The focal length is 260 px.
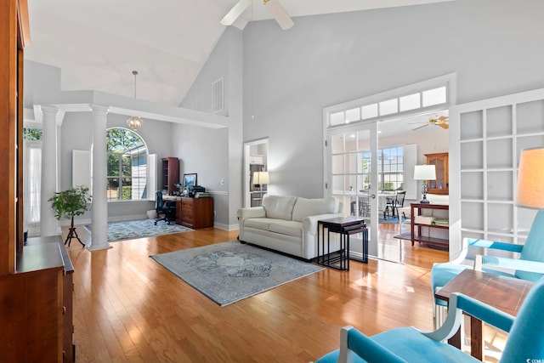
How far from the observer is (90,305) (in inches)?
99.6

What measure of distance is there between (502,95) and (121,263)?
5.28 metres

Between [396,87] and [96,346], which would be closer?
[96,346]

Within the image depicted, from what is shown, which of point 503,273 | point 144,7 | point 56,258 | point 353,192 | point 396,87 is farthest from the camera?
point 144,7

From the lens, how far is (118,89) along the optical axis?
704 cm

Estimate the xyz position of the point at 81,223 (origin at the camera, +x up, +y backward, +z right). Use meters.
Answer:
(-1.16, -7.23, -5.32)

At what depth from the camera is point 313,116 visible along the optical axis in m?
4.80

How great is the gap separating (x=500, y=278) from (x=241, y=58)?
21.4ft

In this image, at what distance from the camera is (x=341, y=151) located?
4.48 m

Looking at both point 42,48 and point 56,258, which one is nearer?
point 56,258

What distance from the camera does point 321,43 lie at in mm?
4578

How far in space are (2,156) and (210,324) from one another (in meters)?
1.82

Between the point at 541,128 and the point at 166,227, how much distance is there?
279 inches

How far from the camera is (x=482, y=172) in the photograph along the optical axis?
2.94m

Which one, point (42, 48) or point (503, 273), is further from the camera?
point (42, 48)

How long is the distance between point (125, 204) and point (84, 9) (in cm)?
522

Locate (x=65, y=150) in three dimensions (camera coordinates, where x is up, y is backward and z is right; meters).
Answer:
(0.86, -7.12, -5.66)

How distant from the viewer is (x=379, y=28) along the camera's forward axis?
3.83m

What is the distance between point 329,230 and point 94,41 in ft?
21.0

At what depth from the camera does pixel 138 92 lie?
7.39 metres

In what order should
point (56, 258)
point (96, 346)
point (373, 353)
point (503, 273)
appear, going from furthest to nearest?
point (503, 273) → point (96, 346) → point (56, 258) → point (373, 353)

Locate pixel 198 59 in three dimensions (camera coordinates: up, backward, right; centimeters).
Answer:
(331, -700, -199)

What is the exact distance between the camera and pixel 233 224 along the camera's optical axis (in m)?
6.36
